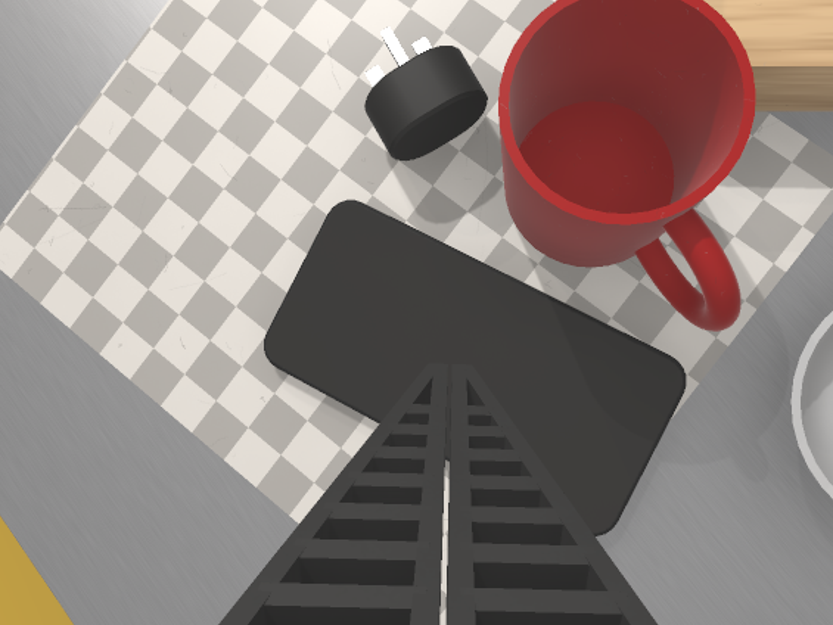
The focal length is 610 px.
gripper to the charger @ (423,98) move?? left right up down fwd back left: 11 millimetres, up: 49 millimetres, forward: 116 millimetres
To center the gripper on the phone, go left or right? right
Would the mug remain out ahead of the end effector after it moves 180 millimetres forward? no
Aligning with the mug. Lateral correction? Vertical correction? right: 69 millimetres, up: 34 millimetres
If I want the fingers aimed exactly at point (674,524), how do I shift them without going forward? right: 85 millimetres, down: 99 millimetres
